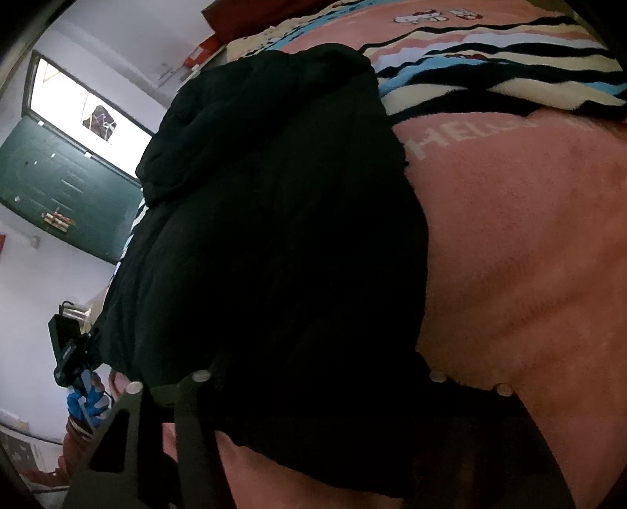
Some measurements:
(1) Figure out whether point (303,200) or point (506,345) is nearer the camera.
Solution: point (506,345)
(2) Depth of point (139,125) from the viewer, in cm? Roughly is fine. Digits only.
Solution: 117
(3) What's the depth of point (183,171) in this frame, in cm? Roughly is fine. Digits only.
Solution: 22
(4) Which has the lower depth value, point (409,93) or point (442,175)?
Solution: point (442,175)
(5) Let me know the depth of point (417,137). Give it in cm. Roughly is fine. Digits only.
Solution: 13
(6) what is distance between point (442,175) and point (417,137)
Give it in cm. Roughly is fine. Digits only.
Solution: 4
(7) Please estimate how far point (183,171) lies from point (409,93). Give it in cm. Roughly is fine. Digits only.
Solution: 24
